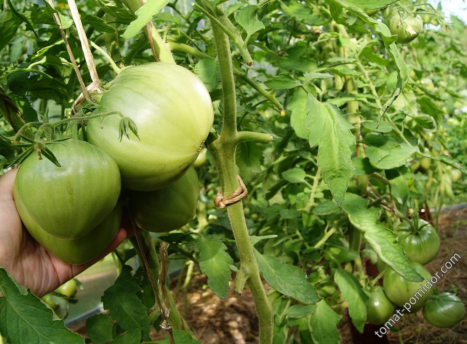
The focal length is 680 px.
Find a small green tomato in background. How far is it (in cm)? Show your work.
Position in the image: (379, 307)
Edges: (378, 324), (379, 286)
Span in pixels = sqrt((379 - 378)**2 + (324 - 286)**2) = 38 px
Real span ~ 5.2 cm
Depth = focal length * real span / span in pixels = 680 * 5.2 / 38 = 93.1 cm
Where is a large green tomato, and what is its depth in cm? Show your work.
Position in the image: (155, 122)
Edges: (130, 189), (175, 65)
Span in pixels = sqrt((175 - 130)**2 + (189 - 65)**2) = 132 px
Real span ~ 10.2 cm
Depth = focal length * real span / span in pixels = 680 * 10.2 / 132 = 52.5 cm
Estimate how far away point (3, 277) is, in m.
0.51
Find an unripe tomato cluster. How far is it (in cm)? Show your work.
Position in the image: (102, 160)
Edges: (38, 242), (203, 86)
Span in pixels = sqrt((203 - 38)**2 + (242 - 86)**2) = 227 px
Real span ~ 17.4 cm
Depth = focal length * real span / span in pixels = 680 * 17.4 / 227 = 52.1 cm
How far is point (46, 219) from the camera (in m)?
0.51
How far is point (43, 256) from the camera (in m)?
0.69
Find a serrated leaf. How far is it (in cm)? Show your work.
Position in the image: (331, 144)
Edges: (310, 94), (343, 200)
Span in pixels = sqrt((343 - 310)**2 + (200 - 94)**2) = 111 px
Real span ~ 9.7 cm
Depth = focal length * real span / span in pixels = 680 * 9.7 / 111 = 59.4 cm
